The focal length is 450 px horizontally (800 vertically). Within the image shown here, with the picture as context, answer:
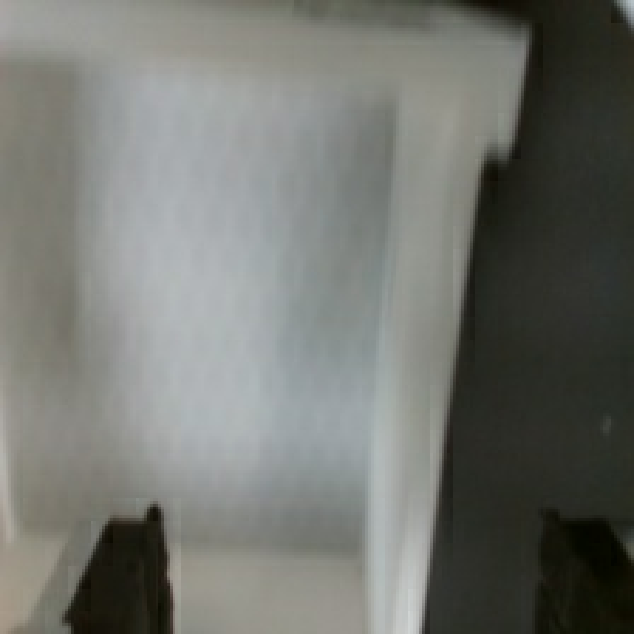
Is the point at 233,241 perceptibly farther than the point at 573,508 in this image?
No

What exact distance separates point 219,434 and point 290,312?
29mm

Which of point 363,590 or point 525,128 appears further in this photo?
point 363,590

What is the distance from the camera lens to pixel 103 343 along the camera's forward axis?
11.9cm

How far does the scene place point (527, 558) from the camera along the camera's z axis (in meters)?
0.138

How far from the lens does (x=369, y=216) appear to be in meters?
0.112

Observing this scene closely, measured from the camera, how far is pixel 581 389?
0.124 meters

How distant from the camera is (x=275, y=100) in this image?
105mm

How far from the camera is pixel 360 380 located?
123 millimetres

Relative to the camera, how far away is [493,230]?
0.114 meters

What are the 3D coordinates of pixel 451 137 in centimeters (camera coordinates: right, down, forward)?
(3.2, -2.4, 10.9)

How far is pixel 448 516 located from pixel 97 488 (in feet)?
0.337

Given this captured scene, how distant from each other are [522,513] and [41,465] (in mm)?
140

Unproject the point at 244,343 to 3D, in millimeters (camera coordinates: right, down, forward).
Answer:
(-21, 5, 120)

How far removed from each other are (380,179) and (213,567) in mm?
83

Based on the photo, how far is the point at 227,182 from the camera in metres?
0.110

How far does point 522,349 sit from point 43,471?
0.443ft

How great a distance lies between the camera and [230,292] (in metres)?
0.116

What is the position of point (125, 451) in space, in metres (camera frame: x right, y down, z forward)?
(-0.055, 0.022, 0.127)
